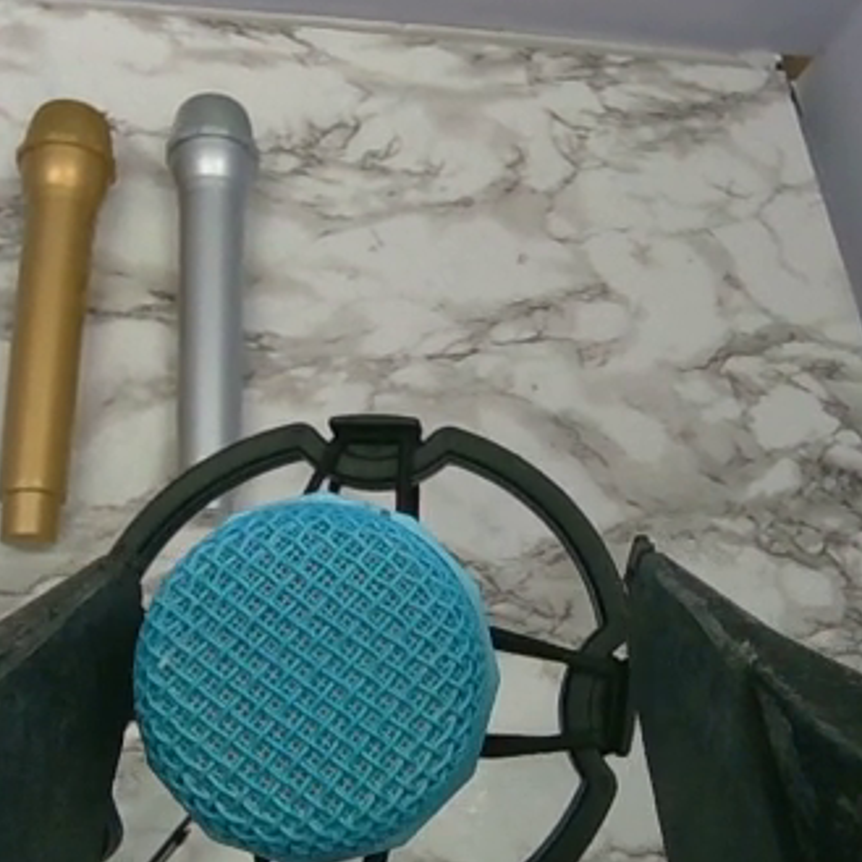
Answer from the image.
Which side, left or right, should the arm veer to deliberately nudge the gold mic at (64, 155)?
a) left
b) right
a
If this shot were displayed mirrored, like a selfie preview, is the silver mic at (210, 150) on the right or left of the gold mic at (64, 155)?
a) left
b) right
a
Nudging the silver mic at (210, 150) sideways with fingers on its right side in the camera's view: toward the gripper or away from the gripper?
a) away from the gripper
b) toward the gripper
a
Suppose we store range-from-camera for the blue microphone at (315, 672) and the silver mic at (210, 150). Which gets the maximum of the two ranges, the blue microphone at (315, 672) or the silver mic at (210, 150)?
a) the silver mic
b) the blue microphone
a
